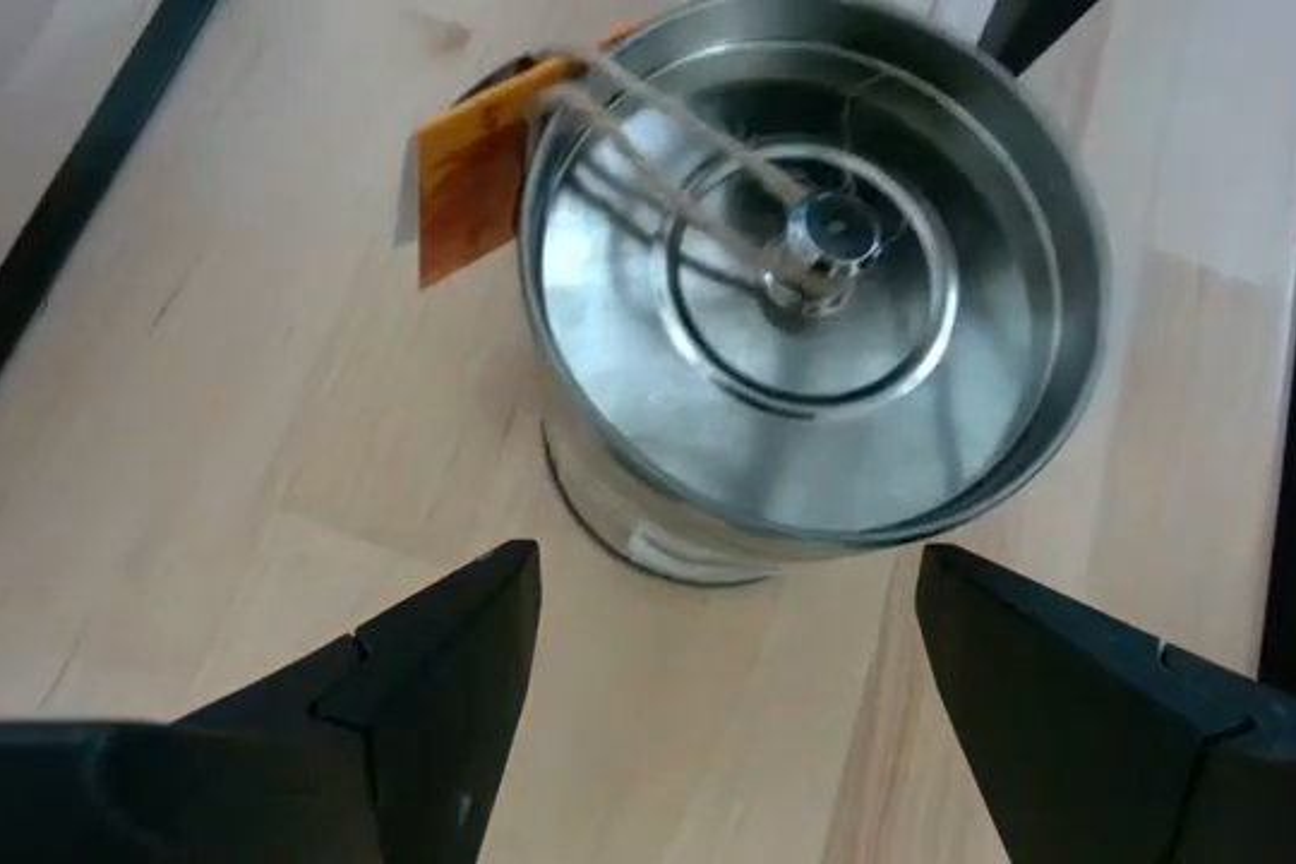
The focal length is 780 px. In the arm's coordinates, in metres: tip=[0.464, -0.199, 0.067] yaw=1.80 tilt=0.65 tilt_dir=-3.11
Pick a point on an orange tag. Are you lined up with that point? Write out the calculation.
Orange tag: pixel (469, 166)
Going straight down, the gripper lands at: (726, 575)
Error right in the picture ~ -0.039 m
Error up in the picture ~ 0.059 m
Picture right, in the arm's axes = (cos(yaw), sin(yaw)) = (cos(1.80), sin(1.80)) = (-0.227, 0.974)
Picture up, in the arm's axes = (-sin(yaw), cos(yaw)) = (-0.974, -0.227)
Move = error right * picture right + error up * picture up = -0.039 * (-0.227, 0.974) + 0.059 * (-0.974, -0.227) = (-0.049, -0.051) m
Target = tip + move = (0.464, -0.199) + (-0.049, -0.051) = (0.415, -0.250) m
Length of the move = sqrt((-0.049)**2 + (-0.051)**2) = 0.071 m
Lined up (within 0.02 m)? 0.071 >= 0.02, so no
